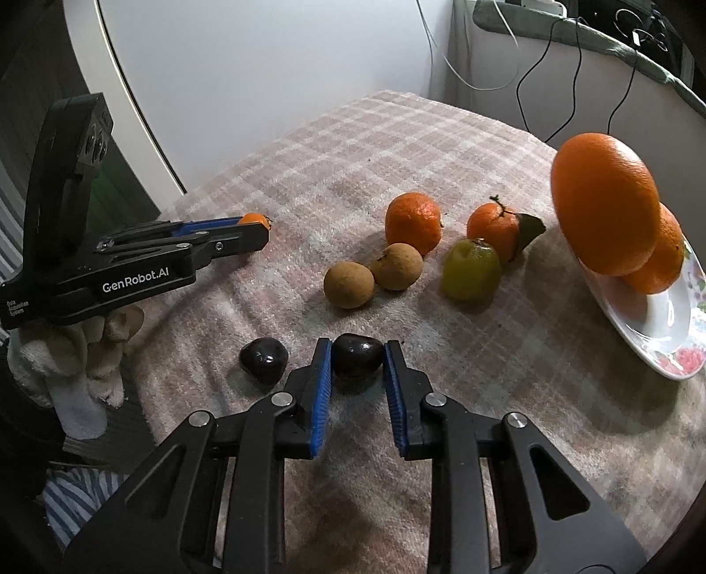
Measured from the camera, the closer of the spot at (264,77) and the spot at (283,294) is the spot at (283,294).
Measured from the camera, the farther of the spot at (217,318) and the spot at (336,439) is the spot at (217,318).
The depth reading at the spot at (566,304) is 13.2 centimetres.
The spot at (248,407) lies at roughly 12.4 centimetres from the camera.
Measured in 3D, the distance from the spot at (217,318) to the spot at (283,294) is 4.8 centimetres.
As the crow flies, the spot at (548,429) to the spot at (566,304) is 7.9 centimetres.
